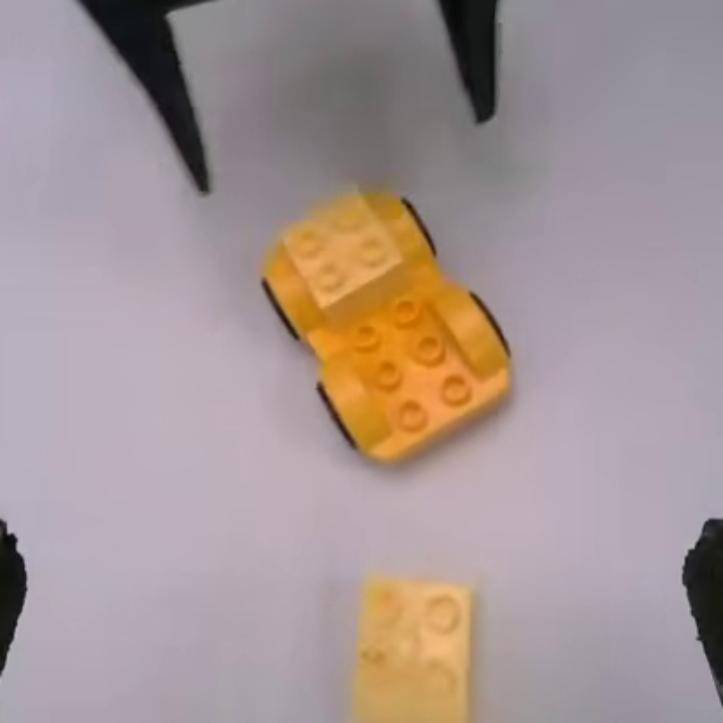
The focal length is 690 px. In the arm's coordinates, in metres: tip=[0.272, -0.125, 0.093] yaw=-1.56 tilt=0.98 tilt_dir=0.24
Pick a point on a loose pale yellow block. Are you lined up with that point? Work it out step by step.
Loose pale yellow block: at (413, 655)
Going straight down, the gripper lands at: (490, 619)
Offset right in the image ≈ -0.020 m
Offset up in the image ≈ -0.010 m
Image right, in the arm's axes = (cos(yaw), sin(yaw)) = (cos(-1.56), sin(-1.56)) = (0.011, -1.000)
Image up, in the arm's axes = (-sin(yaw), cos(yaw)) = (1.000, 0.011)
Move = offset right · image right + offset up · image up = -0.020 · (0.011, -1.000) + (-0.010) · (1.000, 0.011) = (-0.010, 0.020) m
New position = tip + move = (0.272, -0.125) + (-0.010, 0.020) = (0.262, -0.105) m
Length of the move = √((-0.010)² + 0.020²) = 0.022 m
Lined up (within 0.02 m)? 0.022 ≥ 0.02, so no
